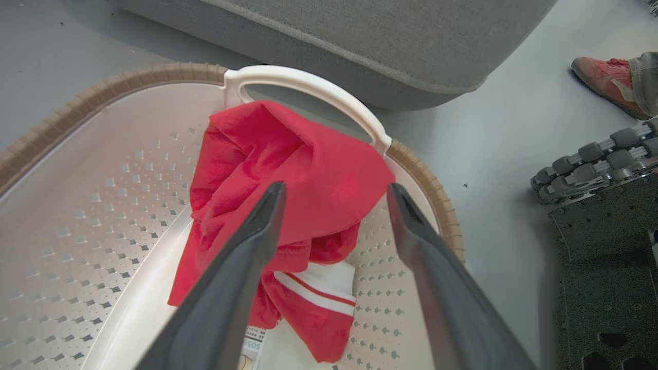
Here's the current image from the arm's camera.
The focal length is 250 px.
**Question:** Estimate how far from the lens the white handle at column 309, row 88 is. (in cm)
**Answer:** 15.4

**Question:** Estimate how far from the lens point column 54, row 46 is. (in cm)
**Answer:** 30.0

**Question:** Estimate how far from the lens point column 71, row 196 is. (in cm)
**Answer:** 13.7

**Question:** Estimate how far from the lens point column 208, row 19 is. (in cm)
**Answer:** 26.8

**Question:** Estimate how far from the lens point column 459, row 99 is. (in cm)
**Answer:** 46.5

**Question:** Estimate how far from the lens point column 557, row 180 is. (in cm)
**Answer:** 32.6

